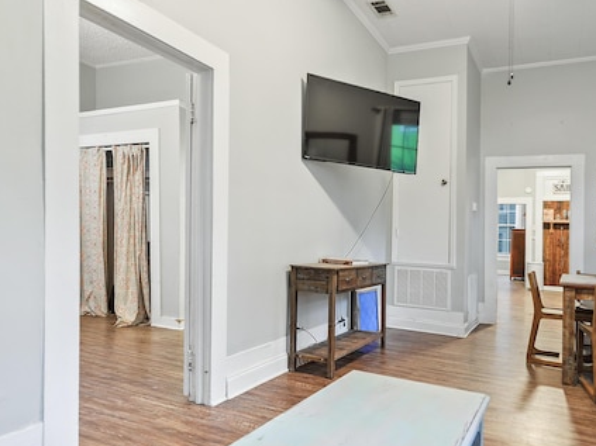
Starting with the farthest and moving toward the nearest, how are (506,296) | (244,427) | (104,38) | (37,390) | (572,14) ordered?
1. (506,296)
2. (104,38)
3. (572,14)
4. (244,427)
5. (37,390)

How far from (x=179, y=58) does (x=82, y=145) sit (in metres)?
3.57

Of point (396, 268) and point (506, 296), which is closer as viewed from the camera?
point (396, 268)

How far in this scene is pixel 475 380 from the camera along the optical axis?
9.94 feet

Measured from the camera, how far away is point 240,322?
2.98 m

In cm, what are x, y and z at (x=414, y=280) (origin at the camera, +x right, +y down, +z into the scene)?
(139, 69, 490)

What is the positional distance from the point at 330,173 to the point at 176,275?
2194 millimetres

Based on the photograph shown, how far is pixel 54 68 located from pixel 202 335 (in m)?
1.61

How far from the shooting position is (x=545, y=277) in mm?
9634

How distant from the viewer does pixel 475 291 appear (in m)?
5.10

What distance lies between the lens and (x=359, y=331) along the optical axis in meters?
4.19

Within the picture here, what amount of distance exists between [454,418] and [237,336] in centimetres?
188

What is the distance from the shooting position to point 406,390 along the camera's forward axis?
158 centimetres

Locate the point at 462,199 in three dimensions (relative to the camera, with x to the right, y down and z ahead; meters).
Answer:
(1.90, -0.27, 4.72)

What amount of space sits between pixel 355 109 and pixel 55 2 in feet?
8.10

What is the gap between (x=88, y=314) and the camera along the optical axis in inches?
225

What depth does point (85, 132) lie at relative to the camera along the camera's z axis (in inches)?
224

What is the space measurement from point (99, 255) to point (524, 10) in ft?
17.8

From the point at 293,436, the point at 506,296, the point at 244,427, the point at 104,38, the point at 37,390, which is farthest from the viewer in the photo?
the point at 506,296

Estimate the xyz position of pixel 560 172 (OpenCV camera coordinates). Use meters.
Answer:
(6.52, -1.27, 9.98)

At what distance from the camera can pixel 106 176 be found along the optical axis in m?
5.62

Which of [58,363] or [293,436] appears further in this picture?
[58,363]

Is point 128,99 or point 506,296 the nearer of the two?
point 128,99
